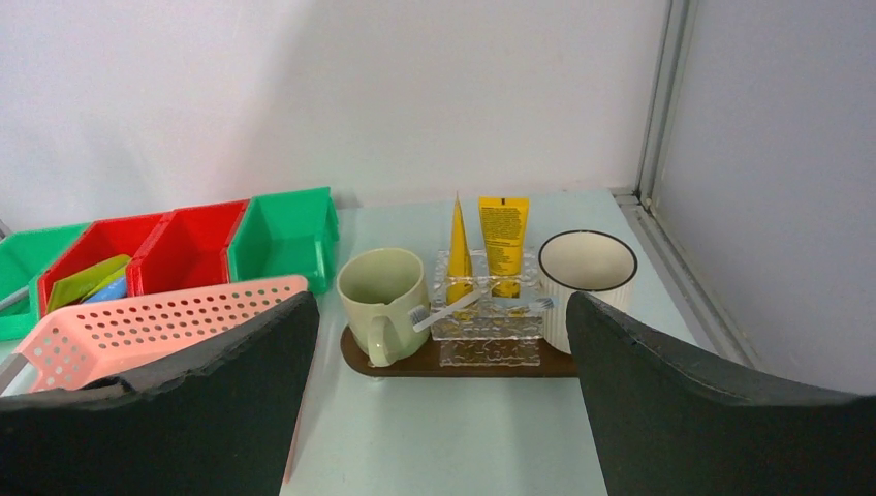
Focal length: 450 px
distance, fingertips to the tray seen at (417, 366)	0.323 m
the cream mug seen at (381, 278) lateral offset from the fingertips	0.064 m to the left
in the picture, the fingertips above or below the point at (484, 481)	above
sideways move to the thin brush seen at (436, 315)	0.004 m to the left
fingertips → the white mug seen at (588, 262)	0.340 m
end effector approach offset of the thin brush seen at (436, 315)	0.107 m
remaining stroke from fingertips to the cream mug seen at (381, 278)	0.199 m
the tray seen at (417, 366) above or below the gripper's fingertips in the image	below
